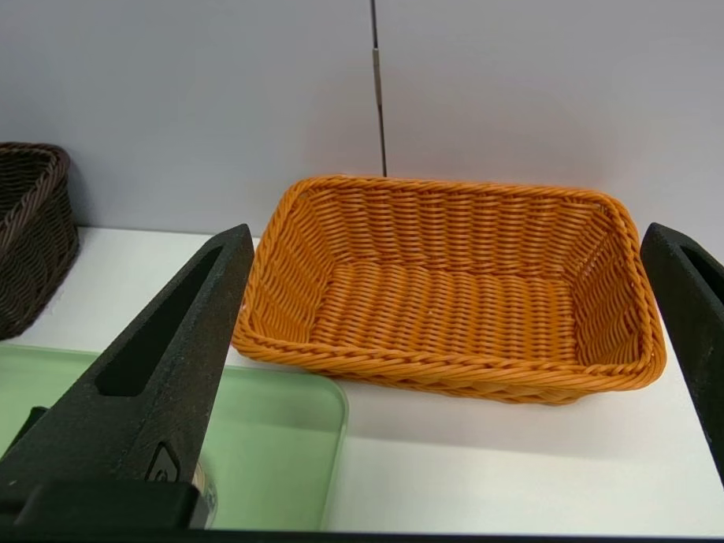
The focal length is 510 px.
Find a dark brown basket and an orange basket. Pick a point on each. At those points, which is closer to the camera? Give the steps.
Dark brown basket: pixel (9, 240), depth ≈ 40.8 cm
Orange basket: pixel (444, 288), depth ≈ 48.0 cm
Depths: 40.8 < 48.0
Answer: dark brown basket
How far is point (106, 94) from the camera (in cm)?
44.6
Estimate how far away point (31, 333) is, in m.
0.47
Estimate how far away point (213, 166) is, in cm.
49.0
